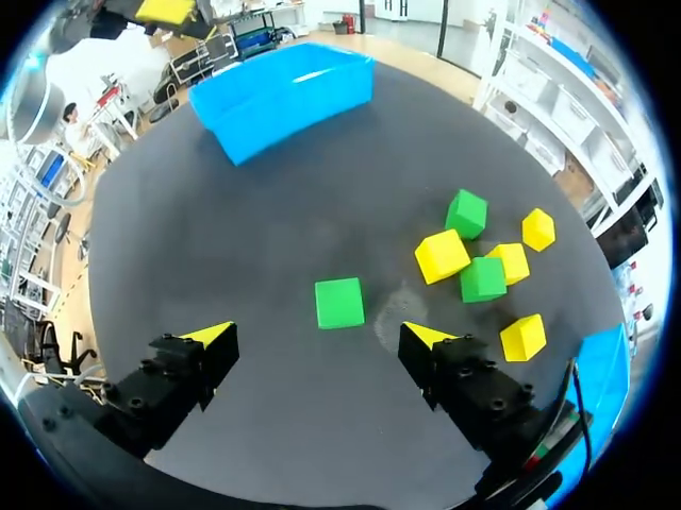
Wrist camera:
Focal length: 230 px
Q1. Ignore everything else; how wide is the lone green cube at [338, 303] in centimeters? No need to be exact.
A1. 3 centimetres

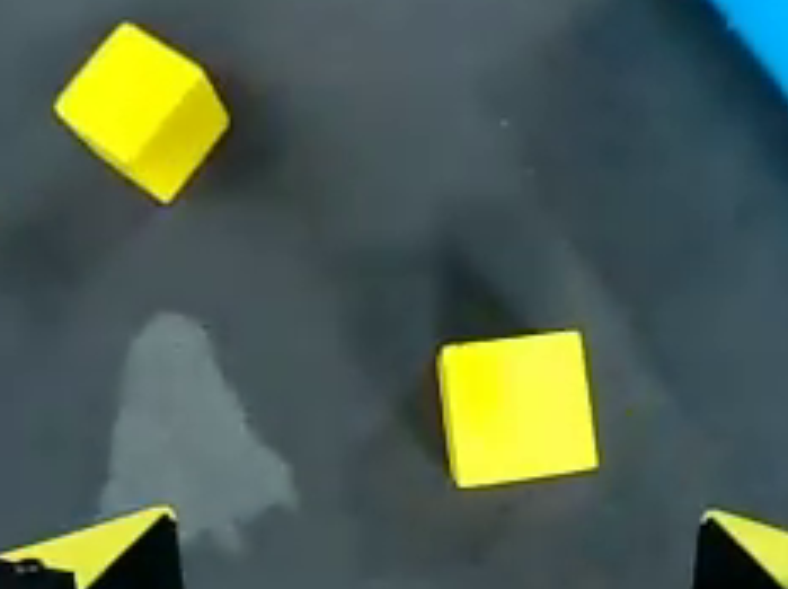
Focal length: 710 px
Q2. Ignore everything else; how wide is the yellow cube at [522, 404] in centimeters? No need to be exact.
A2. 3 centimetres

